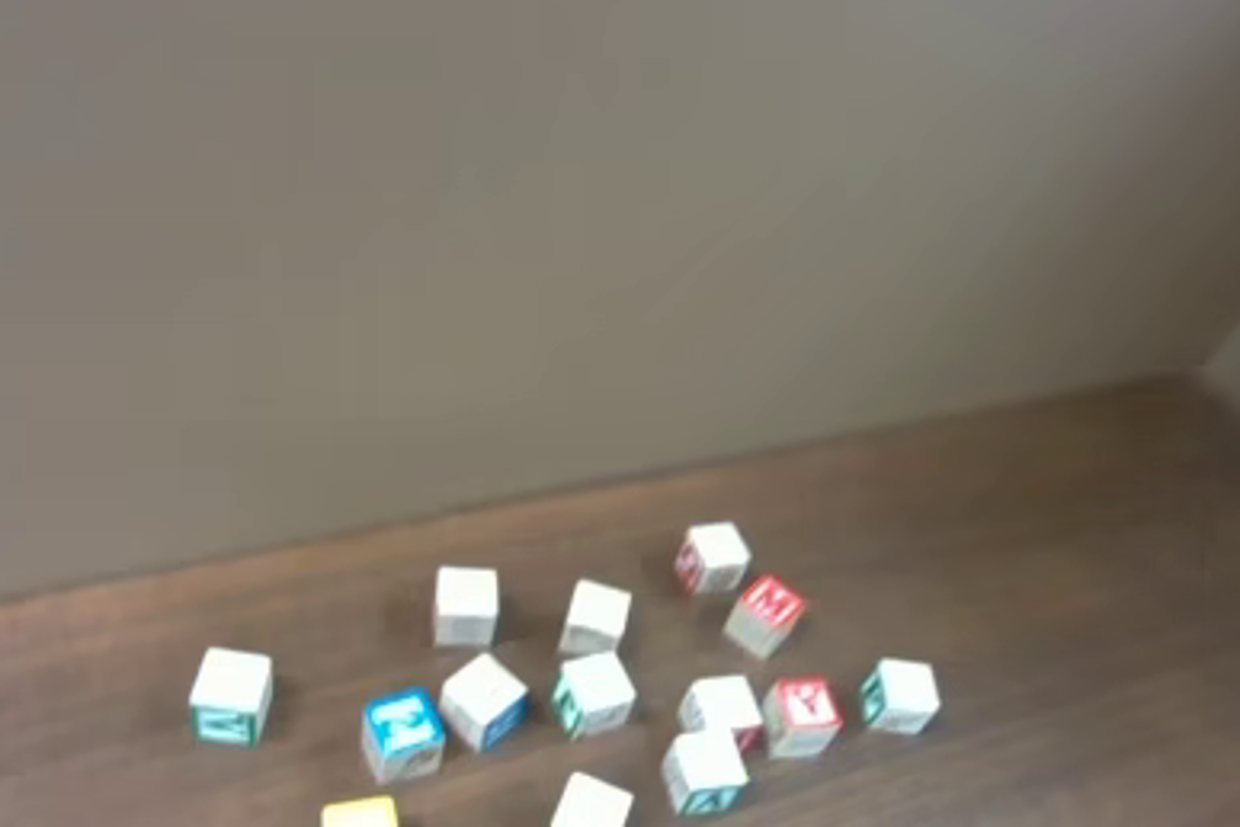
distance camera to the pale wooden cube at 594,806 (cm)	47.7
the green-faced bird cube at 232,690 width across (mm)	34
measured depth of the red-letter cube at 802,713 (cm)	54.1
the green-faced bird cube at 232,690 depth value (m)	0.473
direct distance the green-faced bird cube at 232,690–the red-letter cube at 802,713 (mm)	279
